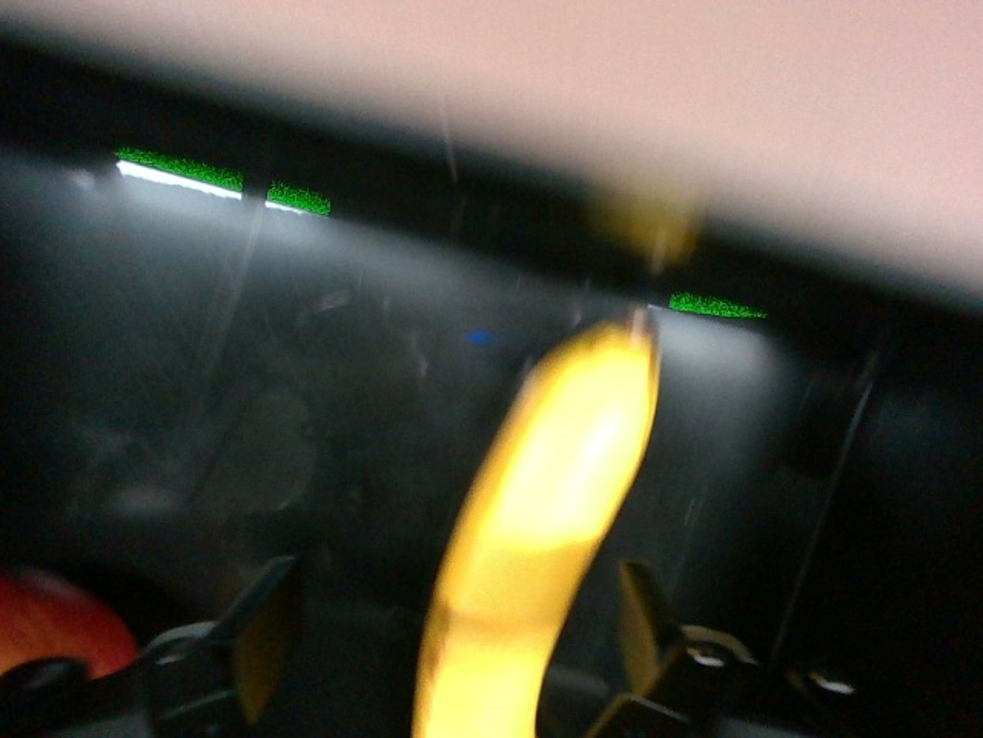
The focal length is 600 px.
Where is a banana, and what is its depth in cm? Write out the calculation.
Pixel: (553, 492)
Endpoints: (466, 499), (596, 550)
Span in pixels = √((596 − 466)² + (550 − 499)²) = 140 px
Physical span ≈ 3.6 cm
Distance = focal length × physical span / span in pixels = 600 × 3.6 / 140 = 15.4 cm
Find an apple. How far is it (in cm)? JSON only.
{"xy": [54, 623], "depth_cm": 16.0}
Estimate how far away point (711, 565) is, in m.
0.188
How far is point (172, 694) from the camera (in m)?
0.100
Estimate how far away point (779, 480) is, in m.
0.185
